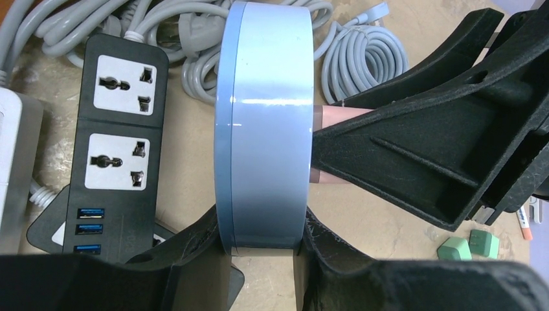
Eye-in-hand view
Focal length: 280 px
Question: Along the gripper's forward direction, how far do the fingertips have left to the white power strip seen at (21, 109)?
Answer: 5.2 cm forward.

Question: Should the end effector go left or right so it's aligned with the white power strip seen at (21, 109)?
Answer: Left, no doubt.

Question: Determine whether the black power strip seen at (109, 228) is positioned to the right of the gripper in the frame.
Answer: no

